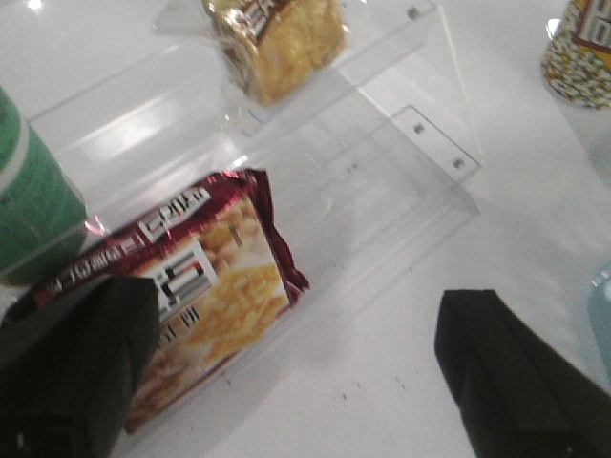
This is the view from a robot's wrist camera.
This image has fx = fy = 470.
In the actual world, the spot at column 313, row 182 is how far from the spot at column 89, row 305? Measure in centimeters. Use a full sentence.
In the real scene, the spot at column 313, row 182 and the spot at column 89, row 305 are separated by 31.3 cm, point to point.
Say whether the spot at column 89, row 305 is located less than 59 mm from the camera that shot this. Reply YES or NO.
NO
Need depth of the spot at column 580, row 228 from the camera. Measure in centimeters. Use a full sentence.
The camera sees the spot at column 580, row 228 at a depth of 38.3 cm.
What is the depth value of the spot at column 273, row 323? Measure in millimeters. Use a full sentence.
The spot at column 273, row 323 has a depth from the camera of 338 mm.
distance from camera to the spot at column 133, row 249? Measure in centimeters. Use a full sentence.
The spot at column 133, row 249 has a depth from the camera of 23.0 cm.
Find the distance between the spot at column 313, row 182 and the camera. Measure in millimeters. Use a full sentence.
The spot at column 313, row 182 has a depth from the camera of 399 mm.
